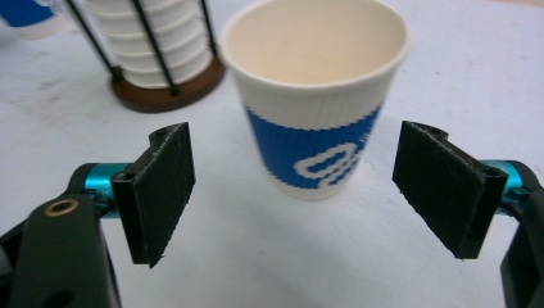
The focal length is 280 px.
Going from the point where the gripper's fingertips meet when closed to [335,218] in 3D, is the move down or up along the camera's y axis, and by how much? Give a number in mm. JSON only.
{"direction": "down", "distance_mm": 31}

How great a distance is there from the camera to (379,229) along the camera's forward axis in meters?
0.153

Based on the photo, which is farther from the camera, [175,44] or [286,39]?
[175,44]

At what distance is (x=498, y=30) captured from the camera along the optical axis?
10.74 inches

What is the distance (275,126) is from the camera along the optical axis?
11.6 cm

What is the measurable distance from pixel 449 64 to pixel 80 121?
12.62 inches

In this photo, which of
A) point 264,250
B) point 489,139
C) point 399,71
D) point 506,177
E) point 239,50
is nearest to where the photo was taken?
point 506,177

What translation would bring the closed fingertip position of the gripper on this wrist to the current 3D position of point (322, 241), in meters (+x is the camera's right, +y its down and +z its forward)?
(0.018, 0.041, 0.038)

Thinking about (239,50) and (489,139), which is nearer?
(239,50)

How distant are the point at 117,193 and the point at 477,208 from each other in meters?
0.093

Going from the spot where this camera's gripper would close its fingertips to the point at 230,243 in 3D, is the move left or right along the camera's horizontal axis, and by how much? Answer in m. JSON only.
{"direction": "left", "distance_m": 0.032}

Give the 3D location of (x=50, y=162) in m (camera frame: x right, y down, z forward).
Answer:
(-0.163, 0.007, 0.204)

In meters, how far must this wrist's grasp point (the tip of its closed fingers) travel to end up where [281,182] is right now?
0.049

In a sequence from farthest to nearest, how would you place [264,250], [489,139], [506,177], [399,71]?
[399,71]
[489,139]
[264,250]
[506,177]

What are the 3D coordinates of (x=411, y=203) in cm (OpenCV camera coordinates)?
(5.1, 1.8, 10.2)

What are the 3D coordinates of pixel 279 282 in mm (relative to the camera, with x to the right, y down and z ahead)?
(3, 64, 138)

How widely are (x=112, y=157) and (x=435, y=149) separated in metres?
0.204

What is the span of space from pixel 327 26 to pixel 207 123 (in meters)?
0.116

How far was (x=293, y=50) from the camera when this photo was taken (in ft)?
0.484

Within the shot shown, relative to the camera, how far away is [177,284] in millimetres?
142

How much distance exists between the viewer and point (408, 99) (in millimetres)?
218

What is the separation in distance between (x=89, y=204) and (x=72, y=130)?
0.204m

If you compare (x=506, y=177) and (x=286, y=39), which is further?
(x=286, y=39)

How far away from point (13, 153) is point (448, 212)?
284 mm

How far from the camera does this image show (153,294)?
139 mm

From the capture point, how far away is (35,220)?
5.9cm

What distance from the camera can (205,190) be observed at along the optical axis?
0.581ft
